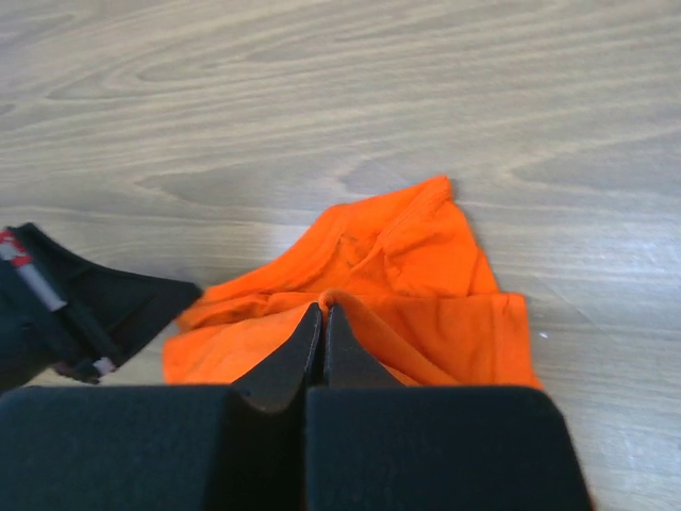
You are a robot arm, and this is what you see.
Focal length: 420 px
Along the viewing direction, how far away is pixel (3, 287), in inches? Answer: I'd say 8 inches.
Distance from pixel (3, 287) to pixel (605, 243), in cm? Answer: The distance is about 32 centimeters.
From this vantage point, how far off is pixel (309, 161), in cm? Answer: Close to 29 centimeters.
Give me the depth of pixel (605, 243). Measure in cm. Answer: Pixel (605, 243) sits about 22 centimeters away.
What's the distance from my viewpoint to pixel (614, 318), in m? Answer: It's about 0.22 meters away.
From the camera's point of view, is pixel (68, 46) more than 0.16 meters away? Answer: Yes.
